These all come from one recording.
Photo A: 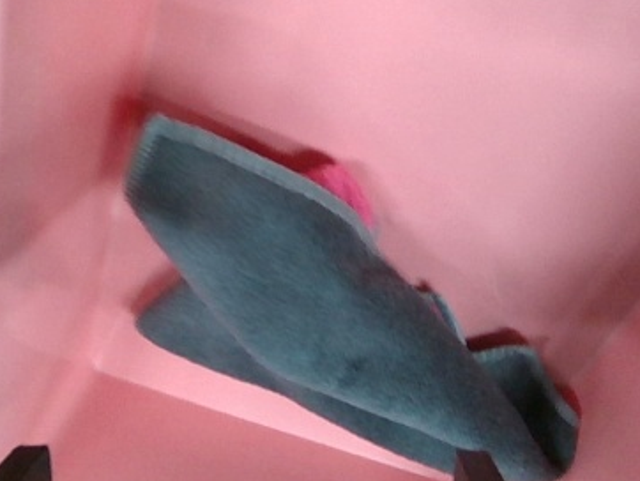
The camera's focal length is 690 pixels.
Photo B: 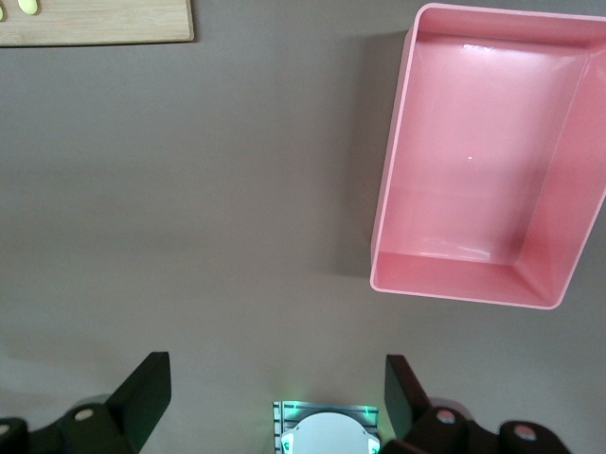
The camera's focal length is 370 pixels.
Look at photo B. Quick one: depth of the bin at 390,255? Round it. Roughly 55 centimetres.
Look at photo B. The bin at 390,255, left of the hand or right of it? Right.
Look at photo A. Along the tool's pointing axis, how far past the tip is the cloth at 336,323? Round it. Roughly 9 centimetres.
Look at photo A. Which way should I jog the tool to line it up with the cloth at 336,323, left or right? Right.
